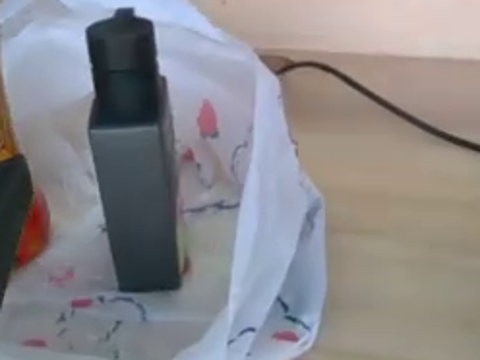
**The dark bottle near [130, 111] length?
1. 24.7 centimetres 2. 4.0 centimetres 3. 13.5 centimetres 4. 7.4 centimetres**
3.

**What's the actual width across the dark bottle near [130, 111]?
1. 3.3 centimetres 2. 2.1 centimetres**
1.

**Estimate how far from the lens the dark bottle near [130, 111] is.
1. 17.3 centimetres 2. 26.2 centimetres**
2.

